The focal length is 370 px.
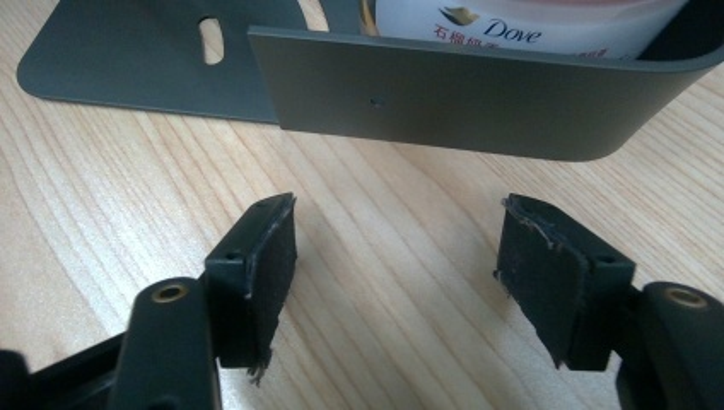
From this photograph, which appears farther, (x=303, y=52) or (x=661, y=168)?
(x=661, y=168)

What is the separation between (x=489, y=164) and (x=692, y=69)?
53 millimetres

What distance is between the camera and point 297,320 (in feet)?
0.335

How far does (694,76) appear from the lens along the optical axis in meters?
0.089

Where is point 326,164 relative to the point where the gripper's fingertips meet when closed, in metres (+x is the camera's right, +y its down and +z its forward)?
(-0.020, -0.019, 0.009)

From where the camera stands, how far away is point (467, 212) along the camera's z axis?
4.51 inches

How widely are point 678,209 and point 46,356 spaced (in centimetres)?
18.8

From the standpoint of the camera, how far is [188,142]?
12.4 cm

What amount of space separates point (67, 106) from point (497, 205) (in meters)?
0.150

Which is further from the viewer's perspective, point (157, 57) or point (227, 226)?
point (157, 57)

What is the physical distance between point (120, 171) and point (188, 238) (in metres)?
0.035

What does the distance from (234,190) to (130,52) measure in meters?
0.072

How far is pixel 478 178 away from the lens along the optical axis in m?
0.119

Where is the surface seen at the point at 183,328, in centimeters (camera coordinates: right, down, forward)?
(-2.6, 1.8, 5.4)

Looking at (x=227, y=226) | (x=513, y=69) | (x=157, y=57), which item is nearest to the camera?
(x=513, y=69)

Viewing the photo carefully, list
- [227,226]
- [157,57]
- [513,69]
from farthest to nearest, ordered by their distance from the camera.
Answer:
[157,57] > [227,226] > [513,69]

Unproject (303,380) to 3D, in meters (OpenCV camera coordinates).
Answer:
(-0.015, 0.046, 0.096)

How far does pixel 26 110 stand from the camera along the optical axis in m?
0.129

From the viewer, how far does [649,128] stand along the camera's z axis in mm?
127

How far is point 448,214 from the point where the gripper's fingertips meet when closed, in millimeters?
18

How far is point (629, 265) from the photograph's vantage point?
6.0 centimetres

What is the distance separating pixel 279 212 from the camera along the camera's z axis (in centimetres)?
8.1

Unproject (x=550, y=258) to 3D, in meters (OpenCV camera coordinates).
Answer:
(0.037, 0.010, 0.071)

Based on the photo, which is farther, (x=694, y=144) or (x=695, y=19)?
(x=694, y=144)

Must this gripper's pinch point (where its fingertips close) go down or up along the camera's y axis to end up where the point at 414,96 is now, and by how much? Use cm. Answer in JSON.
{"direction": "up", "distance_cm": 3.6}

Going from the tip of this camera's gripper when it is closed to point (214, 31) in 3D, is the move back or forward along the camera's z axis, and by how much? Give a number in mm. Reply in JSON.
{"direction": "forward", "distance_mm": 30}

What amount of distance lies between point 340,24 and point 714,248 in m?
0.142
